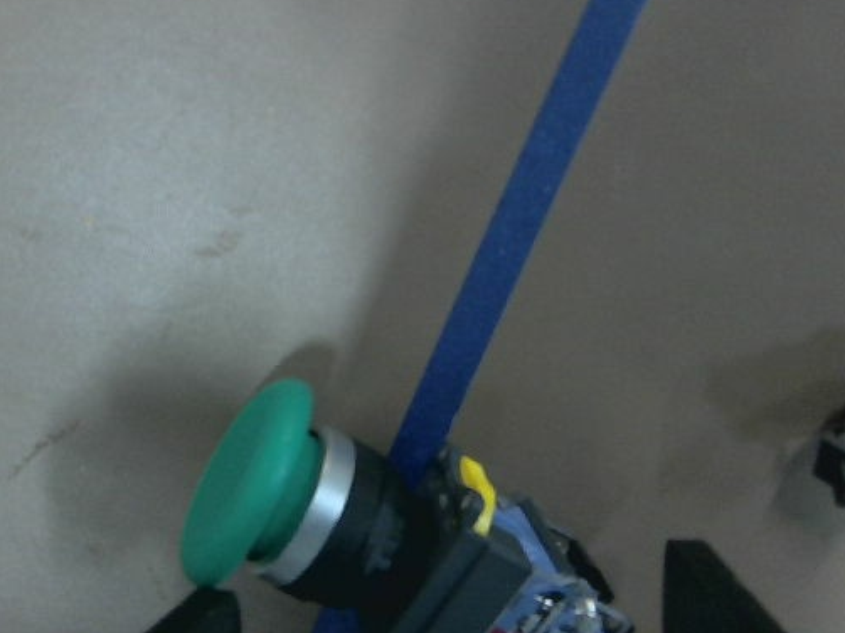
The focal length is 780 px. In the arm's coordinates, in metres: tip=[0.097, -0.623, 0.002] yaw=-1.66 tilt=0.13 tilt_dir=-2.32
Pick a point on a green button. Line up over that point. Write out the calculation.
Green button: at (258, 485)
Spot straight below the gripper: (437, 567)
Gap right in the image ≈ -0.034 m
Gap up in the image ≈ 0.031 m
Image right, in the arm's axes = (cos(yaw), sin(yaw)) = (cos(-1.66), sin(-1.66)) = (-0.089, -0.996)
Image up, in the arm's axes = (-sin(yaw), cos(yaw)) = (0.996, -0.089)
Move = gap right · image right + gap up · image up = -0.034 · (-0.089, -0.996) + 0.031 · (0.996, -0.089) = (0.034, 0.031) m
Target = tip + move = (0.097, -0.623) + (0.034, 0.031) = (0.131, -0.592) m
Distance to move = √(0.034² + 0.031²) = 0.046 m
Lined up before moving (within 0.02 m)? 0.046 ≥ 0.02, so no
